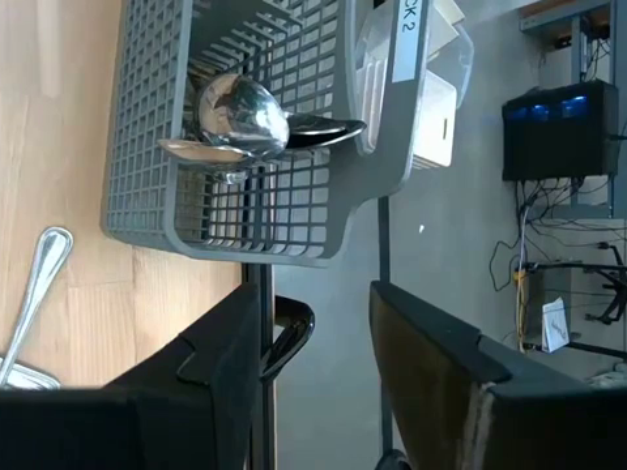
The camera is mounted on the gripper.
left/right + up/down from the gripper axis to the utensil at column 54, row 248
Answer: You'd move 162 millimetres to the left and 56 millimetres down.
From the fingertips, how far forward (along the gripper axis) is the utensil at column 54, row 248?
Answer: Roughly 174 millimetres.
